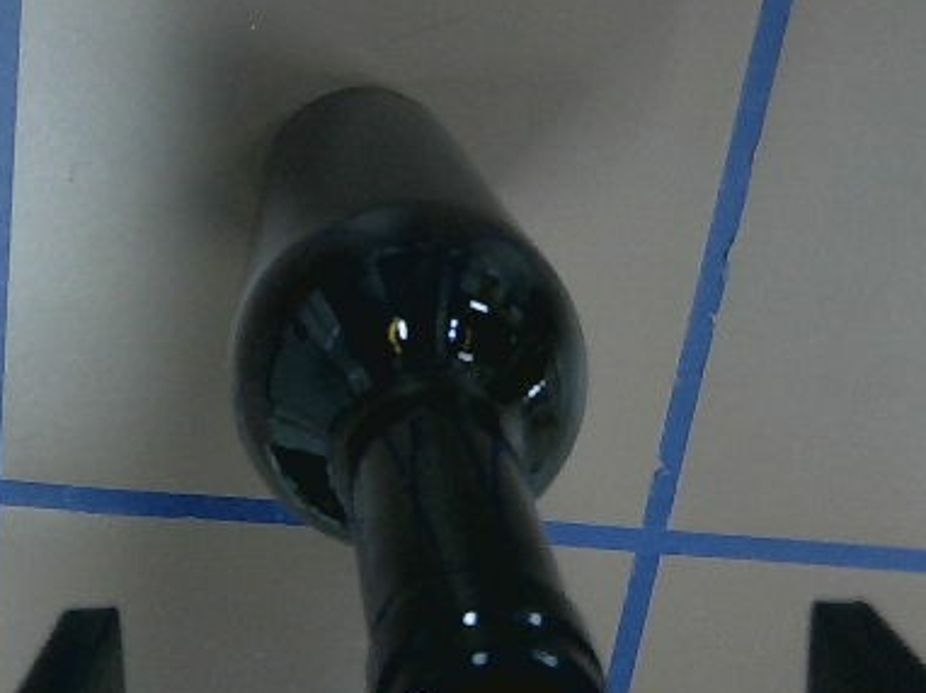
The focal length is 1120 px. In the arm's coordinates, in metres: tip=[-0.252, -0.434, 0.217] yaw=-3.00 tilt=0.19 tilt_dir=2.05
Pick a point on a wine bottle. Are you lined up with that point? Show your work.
Wine bottle: pixel (408, 350)
Where the gripper would land: (456, 629)
Gap right in the picture: about -0.002 m
Gap up in the picture: about 0.023 m
Picture right, in the arm's axes = (cos(yaw), sin(yaw)) = (cos(-3.00), sin(-3.00)) = (-0.990, -0.141)
Picture up, in the arm's axes = (-sin(yaw), cos(yaw)) = (0.141, -0.990)
Move = gap right * picture right + gap up * picture up = -0.002 * (-0.990, -0.141) + 0.023 * (0.141, -0.990) = (0.005, -0.022) m
Target = tip + move = (-0.252, -0.434) + (0.005, -0.022) = (-0.247, -0.456) m
Length of the move = sqrt(0.005^2 + (-0.022)^2) = 0.023 m
Lined up (within 0.02 m)? 0.023 >= 0.02, so no
